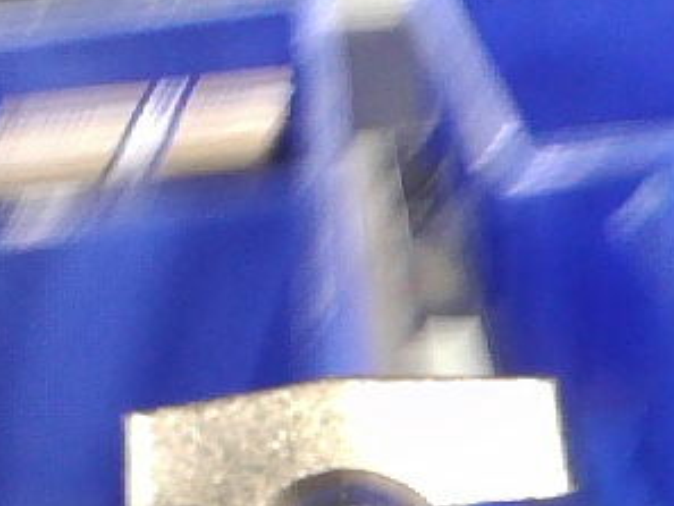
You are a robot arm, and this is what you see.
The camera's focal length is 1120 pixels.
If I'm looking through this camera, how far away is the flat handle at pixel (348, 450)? 10.9 cm.
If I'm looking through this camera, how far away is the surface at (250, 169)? 81.2 cm.
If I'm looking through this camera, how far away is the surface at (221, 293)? 54.6 cm.
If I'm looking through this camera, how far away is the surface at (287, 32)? 92.6 cm.
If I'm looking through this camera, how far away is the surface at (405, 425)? 11.0 cm.
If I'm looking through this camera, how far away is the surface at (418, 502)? 10.9 cm.
